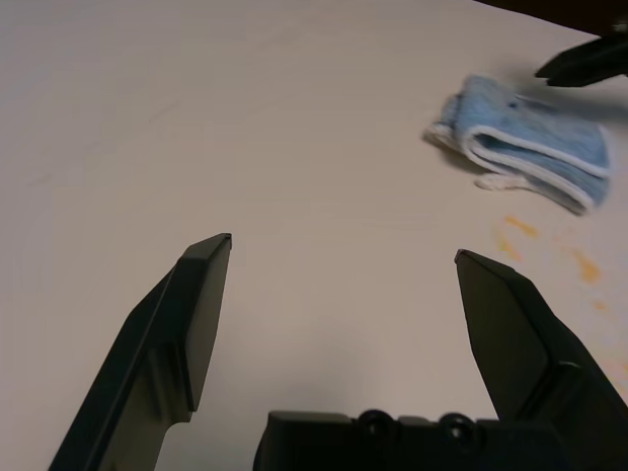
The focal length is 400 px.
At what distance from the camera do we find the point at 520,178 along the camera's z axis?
1.133 feet

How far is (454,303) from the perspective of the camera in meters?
0.272

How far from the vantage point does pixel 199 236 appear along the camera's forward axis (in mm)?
291

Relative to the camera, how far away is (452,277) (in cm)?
28.5

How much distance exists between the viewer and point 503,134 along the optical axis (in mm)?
335

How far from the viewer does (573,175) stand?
1.096 ft
